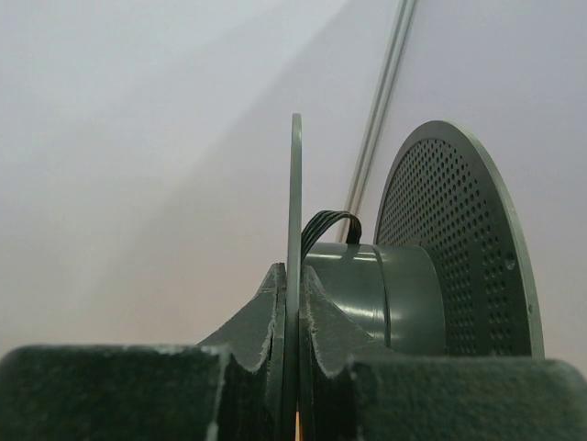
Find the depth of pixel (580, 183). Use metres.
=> 0.675 m.
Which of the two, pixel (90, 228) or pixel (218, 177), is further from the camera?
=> Looks like pixel (218, 177).
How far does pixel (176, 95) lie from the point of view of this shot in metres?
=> The depth is 0.613 m.
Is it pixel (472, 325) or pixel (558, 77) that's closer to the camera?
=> Pixel (472, 325) sits closer.
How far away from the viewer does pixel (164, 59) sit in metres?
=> The depth is 0.579 m.
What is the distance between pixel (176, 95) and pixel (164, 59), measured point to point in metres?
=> They're about 0.054 m apart.
